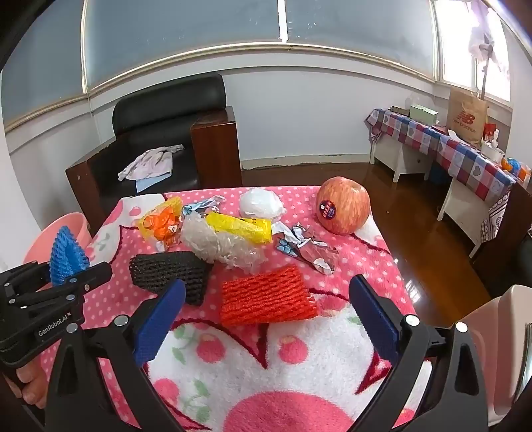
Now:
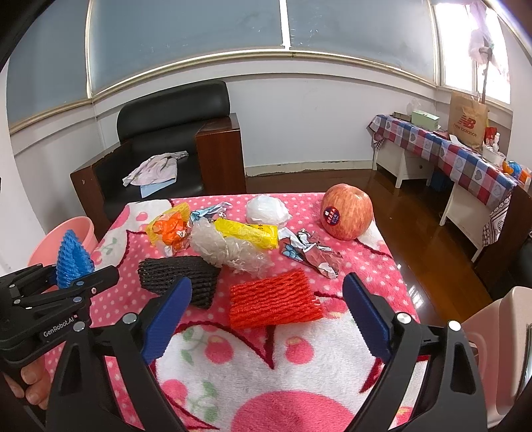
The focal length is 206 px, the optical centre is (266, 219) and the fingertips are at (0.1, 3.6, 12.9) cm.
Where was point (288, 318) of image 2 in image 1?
[281, 316]
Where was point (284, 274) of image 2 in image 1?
[278, 270]
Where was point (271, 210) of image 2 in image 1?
[265, 204]
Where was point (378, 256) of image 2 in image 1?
[375, 251]
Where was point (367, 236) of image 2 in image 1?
[364, 231]
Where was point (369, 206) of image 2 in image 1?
[366, 199]
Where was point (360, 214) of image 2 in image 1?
[357, 208]
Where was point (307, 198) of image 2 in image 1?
[302, 191]
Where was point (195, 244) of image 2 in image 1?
[185, 239]
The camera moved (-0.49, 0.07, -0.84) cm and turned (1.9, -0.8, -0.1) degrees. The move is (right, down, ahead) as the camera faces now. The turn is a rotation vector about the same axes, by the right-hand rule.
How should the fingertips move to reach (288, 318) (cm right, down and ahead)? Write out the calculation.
In image 1: (281, 316)
Lens distortion: small
Without the rotation = (281, 316) rotated by (-1.9, 0.8, 0.1) degrees = (284, 325)
Shift in y = 325 - 318 = 7 px, too small to triangulate
Depth ≈ 18.1 cm
Right of the camera ≈ 2.1 cm
Down from the camera ≈ 9.5 cm
From the fingertips = (right, down, depth) - fingertips = (2.1, 9.5, 18.1) - (0.1, 3.6, 12.9) = (2.0, 5.9, 5.2) cm
Between the fingers? no
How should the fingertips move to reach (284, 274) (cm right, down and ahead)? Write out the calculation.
In image 1: (278, 270)
Lens distortion: small
Without the rotation = (278, 270) rotated by (-1.9, 0.8, 0.1) degrees = (281, 277)
Shift in x = 281 - 284 = -3 px, too small to triangulate
Depth ≈ 22.7 cm
Right of the camera ≈ 2.1 cm
Down from the camera ≈ 6.3 cm
From the fingertips = (right, down, depth) - fingertips = (2.1, 6.3, 22.7) - (0.1, 3.6, 12.9) = (2.0, 2.7, 9.8) cm
Between the fingers? no
